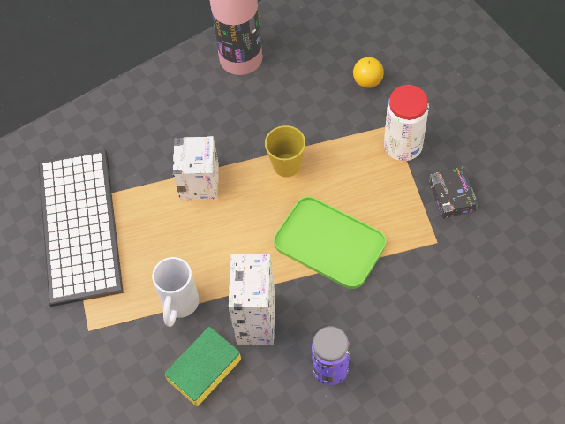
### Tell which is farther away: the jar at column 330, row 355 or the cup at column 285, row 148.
The cup.

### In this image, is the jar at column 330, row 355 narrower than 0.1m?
Yes.

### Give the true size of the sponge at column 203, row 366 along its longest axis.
About 0.1m.

